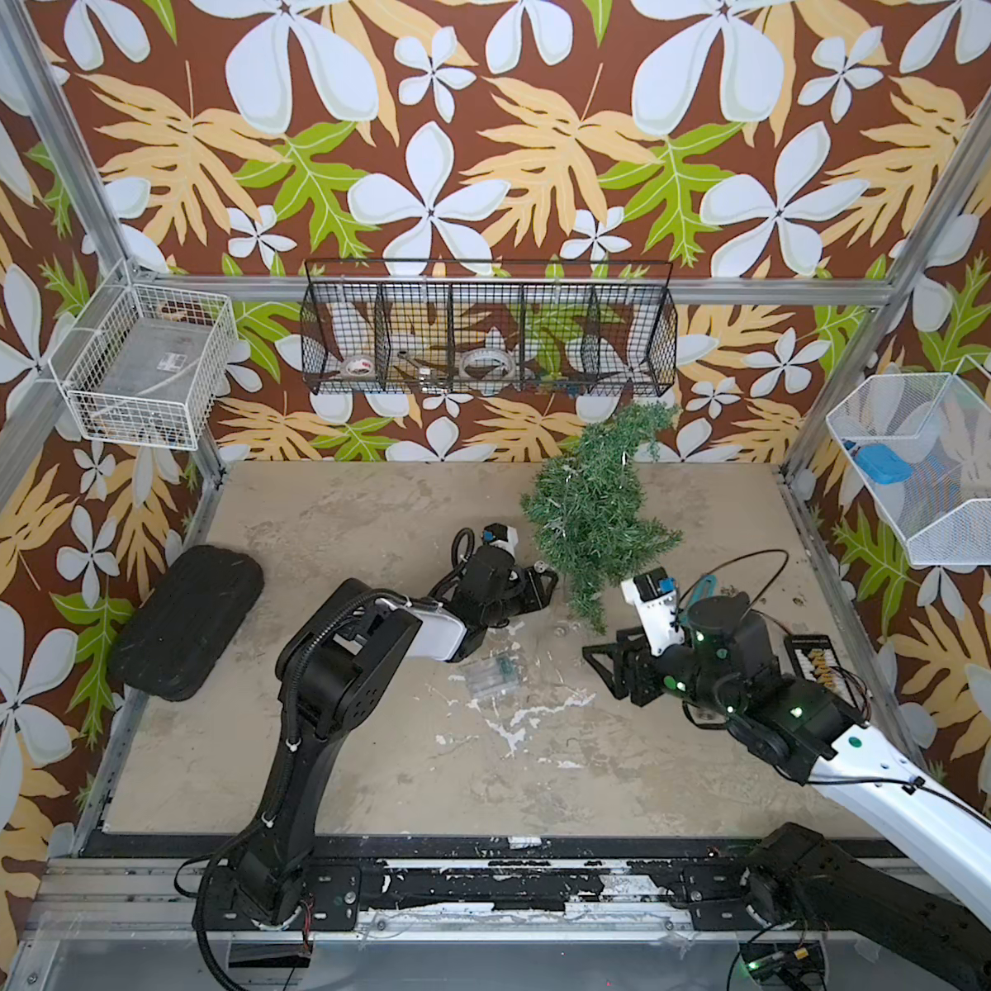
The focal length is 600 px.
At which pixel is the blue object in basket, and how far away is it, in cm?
(884, 467), 86.7 cm
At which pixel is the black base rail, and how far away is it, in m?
(245, 886), 0.656 m
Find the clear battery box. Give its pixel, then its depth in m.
(502, 675), 0.943 m
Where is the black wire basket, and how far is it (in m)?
(382, 324), 0.981 m
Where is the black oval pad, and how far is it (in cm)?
(175, 637), 91.8 cm
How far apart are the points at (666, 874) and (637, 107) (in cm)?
98.3
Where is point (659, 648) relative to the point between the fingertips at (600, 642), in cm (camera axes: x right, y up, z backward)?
4.7, 1.0, 9.2
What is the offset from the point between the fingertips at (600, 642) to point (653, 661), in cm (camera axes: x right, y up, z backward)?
3.9, -0.4, 9.7
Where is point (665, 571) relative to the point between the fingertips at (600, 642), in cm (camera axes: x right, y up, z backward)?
5.4, 9.6, 9.0
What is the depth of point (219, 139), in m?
0.799
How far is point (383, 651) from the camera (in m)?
0.577
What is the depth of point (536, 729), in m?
0.900
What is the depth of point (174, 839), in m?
0.829
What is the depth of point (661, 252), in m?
0.921
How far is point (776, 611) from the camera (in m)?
1.038
